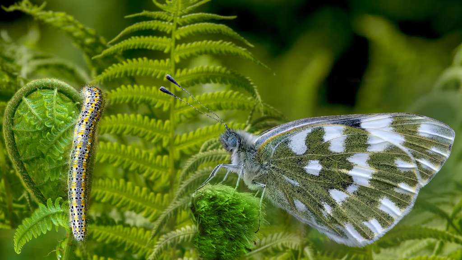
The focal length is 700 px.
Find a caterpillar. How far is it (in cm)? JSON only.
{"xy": [82, 159], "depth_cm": 8.2}
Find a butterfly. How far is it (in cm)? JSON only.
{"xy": [341, 168], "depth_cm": 10.8}
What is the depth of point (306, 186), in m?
0.108
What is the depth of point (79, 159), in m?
0.082
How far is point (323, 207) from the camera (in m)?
0.106
